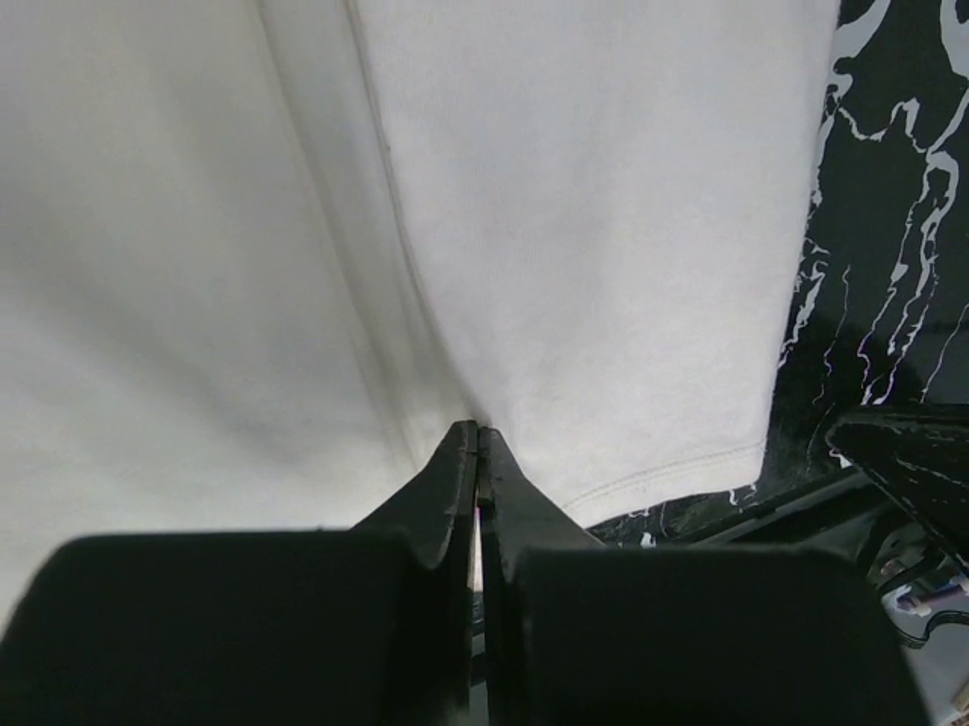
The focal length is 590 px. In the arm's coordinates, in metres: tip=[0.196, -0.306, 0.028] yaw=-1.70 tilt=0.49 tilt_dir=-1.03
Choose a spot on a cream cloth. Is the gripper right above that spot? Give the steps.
Cream cloth: pixel (606, 227)
Spot straight below the gripper: (460, 414)
Error right in the picture ≈ 0.038 m
Error up in the picture ≈ 0.048 m
Picture right, in the arm's axes = (cos(yaw), sin(yaw)) = (cos(-1.70), sin(-1.70)) = (-0.129, -0.992)
Picture up, in the arm's axes = (-sin(yaw), cos(yaw)) = (0.992, -0.129)
Move = error right × picture right + error up × picture up = 0.038 × (-0.129, -0.992) + 0.048 × (0.992, -0.129) = (0.043, -0.044) m
New position = tip + move = (0.196, -0.306) + (0.043, -0.044) = (0.239, -0.350) m
Length of the move = √(0.043² + (-0.044)²) = 0.062 m
Lined up (within 0.02 m)? 0.062 ≥ 0.02, so no
